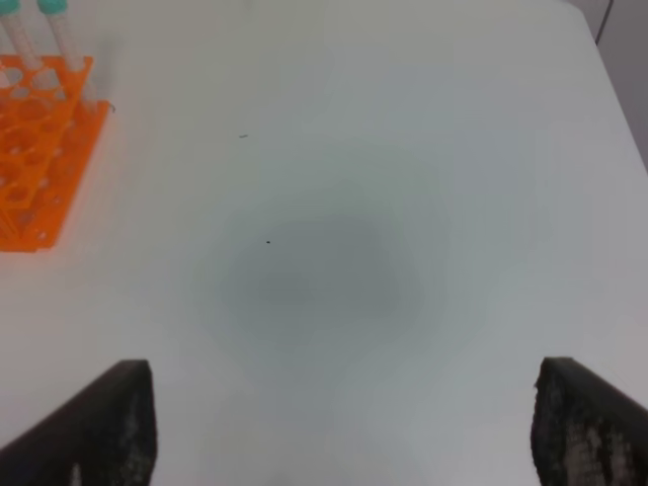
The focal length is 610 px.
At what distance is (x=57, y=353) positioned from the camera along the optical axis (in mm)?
411

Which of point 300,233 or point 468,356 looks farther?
point 300,233

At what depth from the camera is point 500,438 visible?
1.237ft

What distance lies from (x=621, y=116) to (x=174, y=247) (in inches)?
16.52

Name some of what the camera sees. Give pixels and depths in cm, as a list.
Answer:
- rack (35,152): 45.6 cm
- bare white table (333,253): 46.5 cm

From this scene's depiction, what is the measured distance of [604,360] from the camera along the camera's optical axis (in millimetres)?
412

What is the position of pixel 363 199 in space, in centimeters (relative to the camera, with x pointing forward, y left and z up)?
(50.2, -3.1, 3.6)

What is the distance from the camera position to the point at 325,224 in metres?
0.484

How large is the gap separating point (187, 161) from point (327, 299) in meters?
0.184

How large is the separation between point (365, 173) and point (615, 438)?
43.9cm

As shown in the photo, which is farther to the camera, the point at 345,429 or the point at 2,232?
the point at 2,232

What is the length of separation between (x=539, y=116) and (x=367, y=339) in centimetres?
29.2

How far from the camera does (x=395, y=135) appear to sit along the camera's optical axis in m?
0.552

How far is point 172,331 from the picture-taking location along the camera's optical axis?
1.386 ft

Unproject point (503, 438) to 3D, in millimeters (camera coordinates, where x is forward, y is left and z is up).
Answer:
(378, -108, -118)

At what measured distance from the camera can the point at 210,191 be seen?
50.5 cm

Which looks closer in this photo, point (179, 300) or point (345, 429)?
point (345, 429)

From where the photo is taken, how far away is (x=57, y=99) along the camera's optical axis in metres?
0.493
